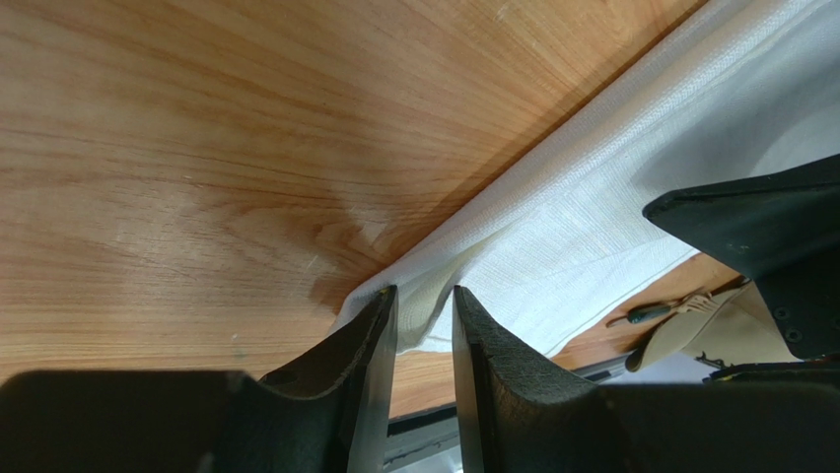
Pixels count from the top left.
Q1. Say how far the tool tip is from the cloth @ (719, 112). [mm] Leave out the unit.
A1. 123

